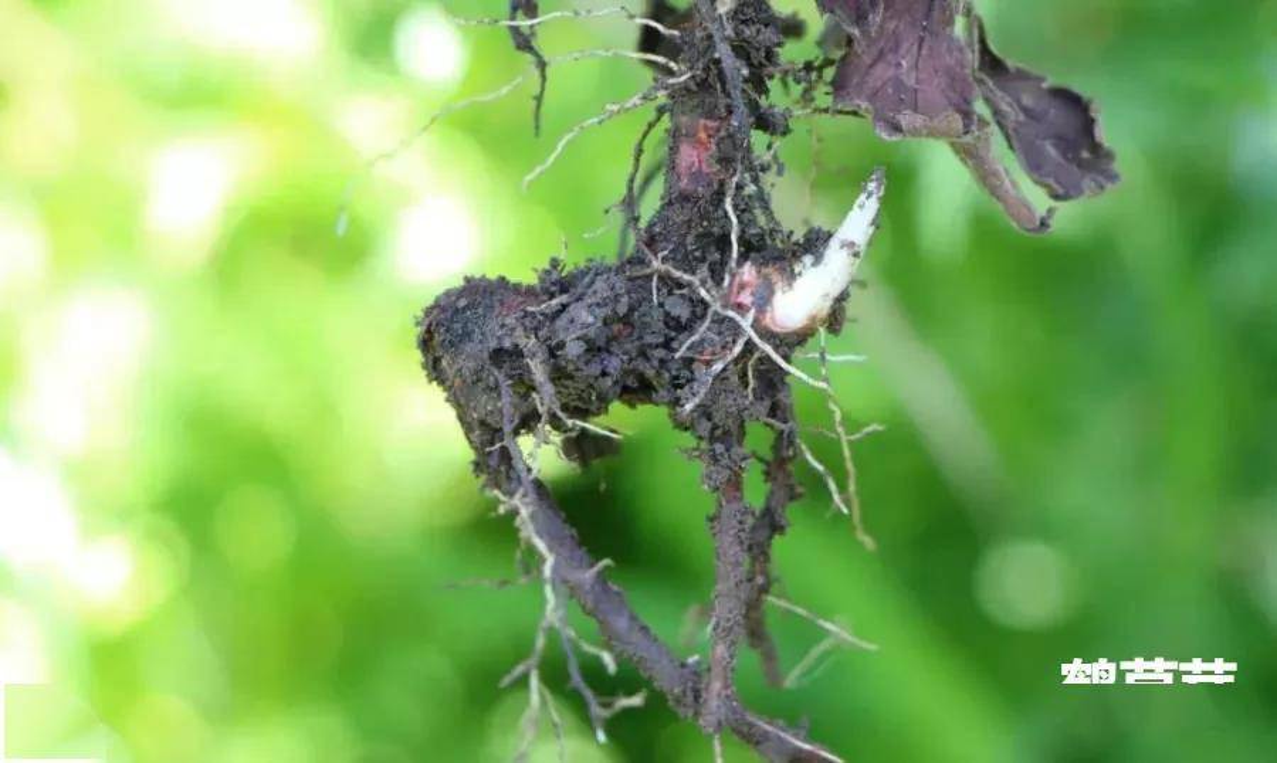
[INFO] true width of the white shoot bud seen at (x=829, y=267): 6 mm
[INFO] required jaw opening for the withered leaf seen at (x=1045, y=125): 11 mm
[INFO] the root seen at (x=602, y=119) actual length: 25 mm
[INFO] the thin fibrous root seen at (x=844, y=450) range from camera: 251 mm
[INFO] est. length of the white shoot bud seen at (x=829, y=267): 22 mm
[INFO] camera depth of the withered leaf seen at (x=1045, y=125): 258 mm
